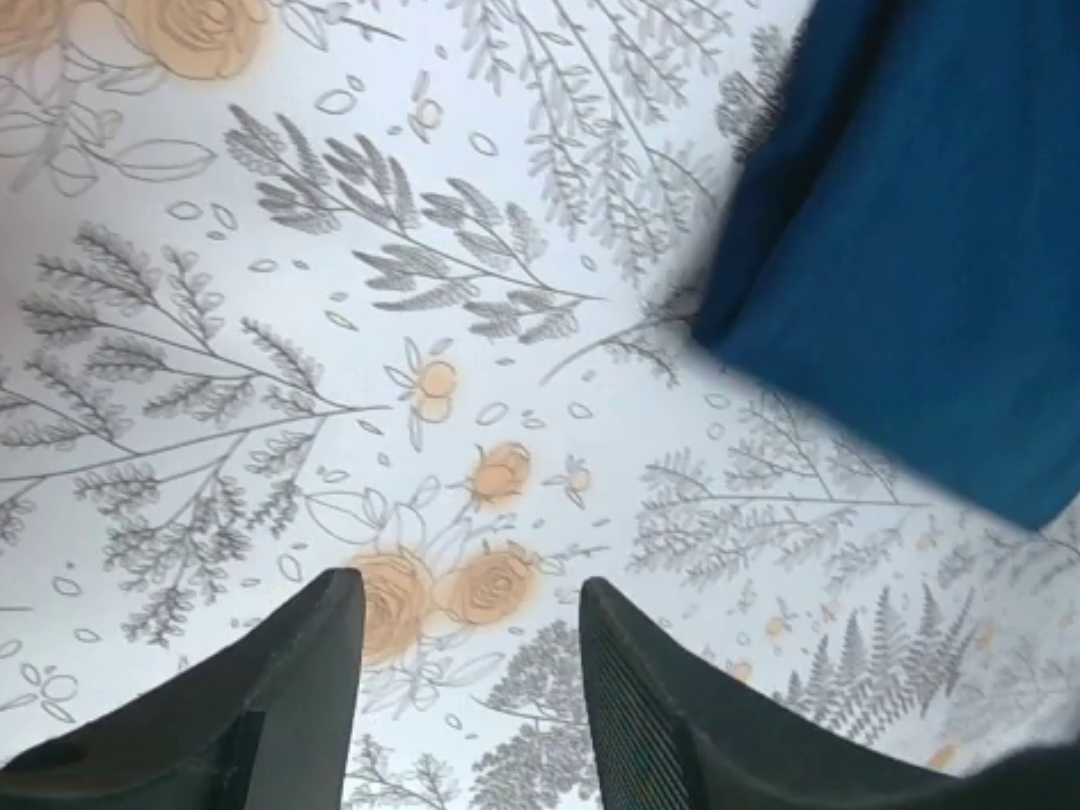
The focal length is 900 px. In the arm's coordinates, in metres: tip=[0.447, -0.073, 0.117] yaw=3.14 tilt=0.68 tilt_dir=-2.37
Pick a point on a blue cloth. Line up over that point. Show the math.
Blue cloth: at (975, 220)
Where the gripper would land: (275, 417)
Offset right in the image ≈ 0.243 m
Offset up in the image ≈ 0.035 m
Image right, in the arm's axes = (cos(yaw), sin(yaw)) = (cos(3.14), sin(3.14)) = (-1.000, 0.002)
Image up, in the arm's axes = (-sin(yaw), cos(yaw)) = (-0.002, -1.000)
Move = offset right × image right + offset up × image up = 0.243 × (-1.000, 0.002) + 0.035 × (-0.002, -1.000) = (-0.243, -0.035) m
New position = tip + move = (0.447, -0.073) + (-0.243, -0.035) = (0.204, -0.108) m
Distance to move = √((-0.243)² + (-0.035)²) = 0.246 m
Lined up to begin with (within 0.02 m)? 0.246 ≥ 0.02, so no
